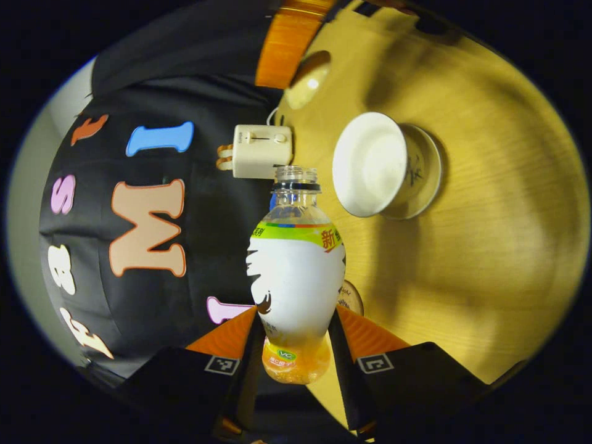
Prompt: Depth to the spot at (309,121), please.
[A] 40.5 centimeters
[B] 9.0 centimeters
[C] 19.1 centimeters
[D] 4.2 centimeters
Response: [A] 40.5 centimeters

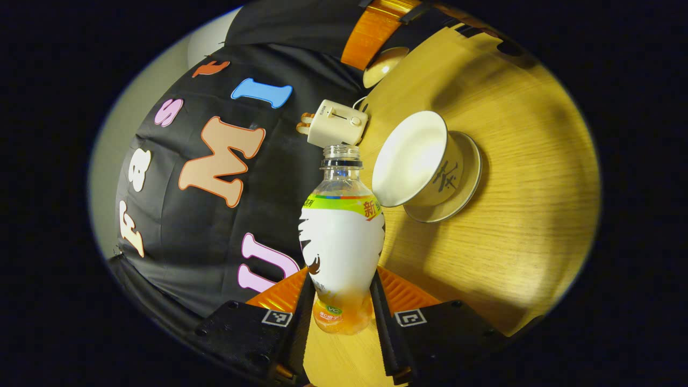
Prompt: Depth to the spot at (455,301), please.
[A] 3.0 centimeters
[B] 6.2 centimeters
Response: [B] 6.2 centimeters

